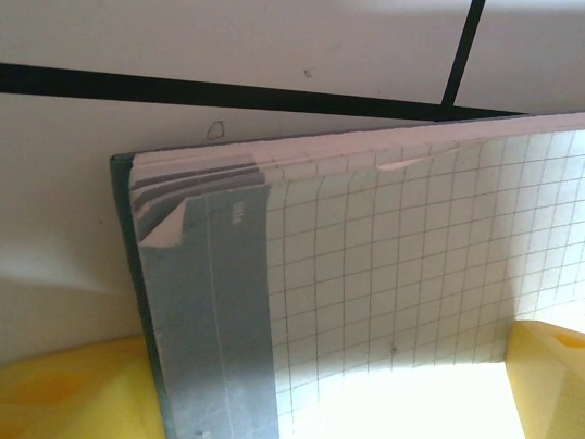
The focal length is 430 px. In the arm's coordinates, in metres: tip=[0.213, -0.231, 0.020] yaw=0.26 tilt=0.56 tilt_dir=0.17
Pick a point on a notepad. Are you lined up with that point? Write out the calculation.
Notepad: pixel (430, 259)
Spot straight below the gripper: (346, 340)
Error right in the image ≈ 0.009 m
Error up in the image ≈ 0.028 m
Image right, in the arm's axes = (cos(yaw), sin(yaw)) = (cos(0.26), sin(0.26)) = (0.966, 0.257)
Image up, in the arm's axes = (-sin(yaw), cos(yaw)) = (-0.257, 0.966)
Move = error right * image right + error up * image up = 0.009 * (0.966, 0.257) + 0.028 * (-0.257, 0.966) = (0.001, 0.029) m
New position = tip + move = (0.213, -0.231) + (0.001, 0.029) = (0.214, -0.202) m
Distance to move = sqrt(0.001^2 + 0.029^2) = 0.029 m
Lined up (within 0.02 m)? 0.029 >= 0.02, so no
